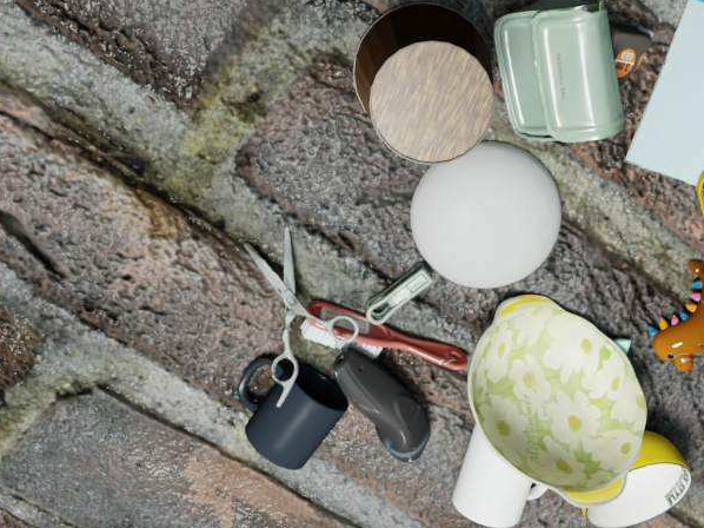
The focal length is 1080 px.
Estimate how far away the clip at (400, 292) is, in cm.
106.4
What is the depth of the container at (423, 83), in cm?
93.9
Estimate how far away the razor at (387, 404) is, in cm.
107.4
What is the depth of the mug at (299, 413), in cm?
107.0
